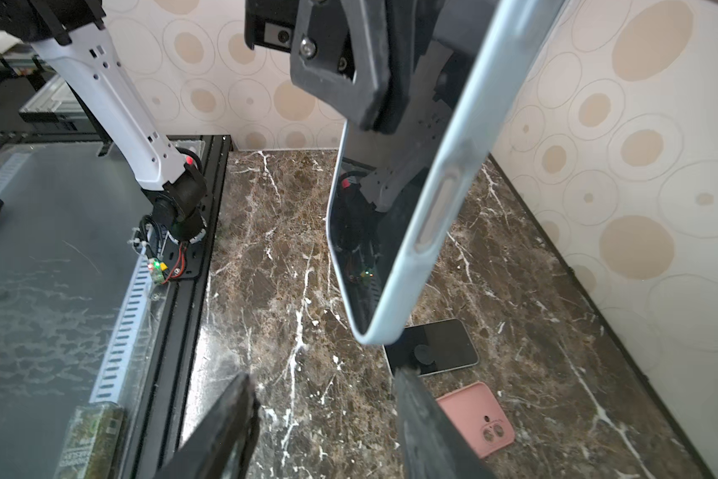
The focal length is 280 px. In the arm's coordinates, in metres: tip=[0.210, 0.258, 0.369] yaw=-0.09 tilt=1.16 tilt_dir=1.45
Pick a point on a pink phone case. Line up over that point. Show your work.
Pink phone case: at (471, 406)
Where the gripper would land: (299, 452)
Gap right in the picture: about 0.248 m
Gap up in the picture: about 0.047 m
Picture right, in the arm's axes = (cos(yaw), sin(yaw)) = (cos(-0.09), sin(-0.09)) = (0.996, -0.090)
Picture up, in the arm's axes = (-sin(yaw), cos(yaw)) = (0.090, 0.996)
Move = gap right * picture right + gap up * picture up = 0.248 * (0.996, -0.090) + 0.047 * (0.090, 0.996) = (0.251, 0.024) m
Target = tip + move = (0.210, 0.258) + (0.251, 0.024) = (0.461, 0.282) m
Distance to move = sqrt(0.251^2 + 0.024^2) = 0.252 m
Lined up to begin with (within 0.02 m)? 0.252 >= 0.02, so no
